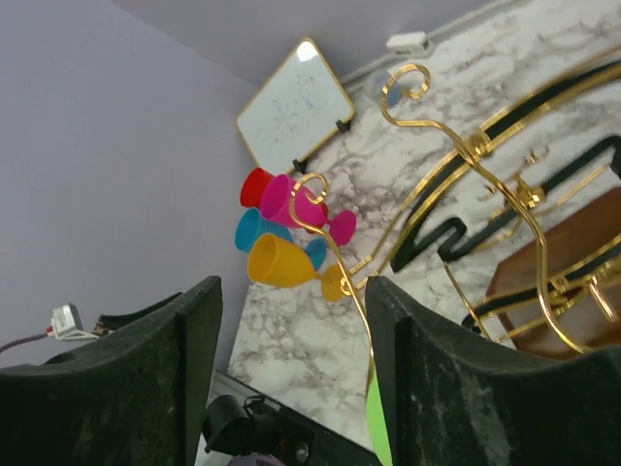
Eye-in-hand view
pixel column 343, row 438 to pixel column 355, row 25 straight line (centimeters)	76.2
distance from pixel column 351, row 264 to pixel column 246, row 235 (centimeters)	20.5
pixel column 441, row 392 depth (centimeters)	6.6
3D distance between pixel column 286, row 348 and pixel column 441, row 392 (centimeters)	72.7
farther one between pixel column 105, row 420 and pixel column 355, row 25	pixel column 355, row 25
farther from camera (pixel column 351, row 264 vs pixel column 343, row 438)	pixel column 351, row 264
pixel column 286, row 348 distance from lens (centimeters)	76.2
